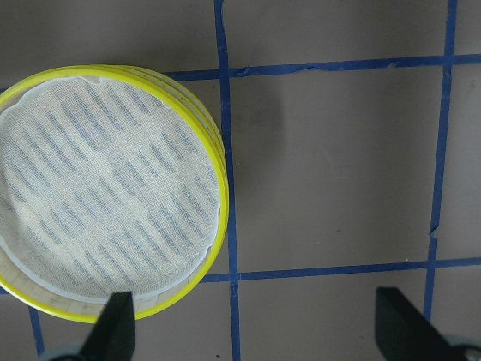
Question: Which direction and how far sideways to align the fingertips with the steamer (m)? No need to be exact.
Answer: left: 0.13

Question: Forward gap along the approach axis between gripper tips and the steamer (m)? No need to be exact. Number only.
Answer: 0.21

